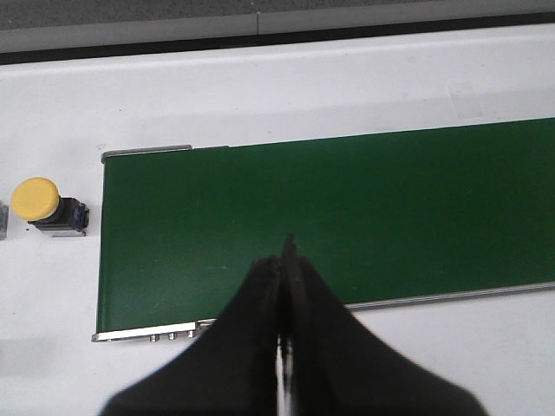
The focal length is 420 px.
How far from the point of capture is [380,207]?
366mm

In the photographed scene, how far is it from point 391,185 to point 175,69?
282 millimetres

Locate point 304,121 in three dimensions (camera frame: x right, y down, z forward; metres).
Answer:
(0.030, -0.075, 0.474)

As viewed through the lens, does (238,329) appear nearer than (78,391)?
Yes

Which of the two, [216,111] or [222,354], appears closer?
[222,354]

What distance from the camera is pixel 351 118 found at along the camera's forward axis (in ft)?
1.564

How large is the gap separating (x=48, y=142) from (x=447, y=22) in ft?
1.589

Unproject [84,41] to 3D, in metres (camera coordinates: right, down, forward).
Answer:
(-0.218, -0.167, 0.483)

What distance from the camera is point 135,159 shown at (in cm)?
37.7

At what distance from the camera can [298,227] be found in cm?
35.9

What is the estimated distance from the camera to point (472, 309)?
15.88 inches

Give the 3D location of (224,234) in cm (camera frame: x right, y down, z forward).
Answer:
(-4.5, 3.8, 35.5)

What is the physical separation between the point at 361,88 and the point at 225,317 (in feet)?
1.465

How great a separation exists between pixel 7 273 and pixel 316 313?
0.422m

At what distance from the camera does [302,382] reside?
2.82 inches

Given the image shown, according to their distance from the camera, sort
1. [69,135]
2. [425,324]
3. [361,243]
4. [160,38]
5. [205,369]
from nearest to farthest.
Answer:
[205,369] → [361,243] → [425,324] → [69,135] → [160,38]

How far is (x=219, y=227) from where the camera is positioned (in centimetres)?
35.7

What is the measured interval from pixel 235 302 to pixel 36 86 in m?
0.490

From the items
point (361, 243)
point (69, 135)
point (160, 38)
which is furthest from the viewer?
point (160, 38)

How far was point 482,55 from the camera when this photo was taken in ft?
1.685

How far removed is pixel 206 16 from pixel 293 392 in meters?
0.448

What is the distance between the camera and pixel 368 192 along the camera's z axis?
1.217 ft

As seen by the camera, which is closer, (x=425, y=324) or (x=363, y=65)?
(x=425, y=324)
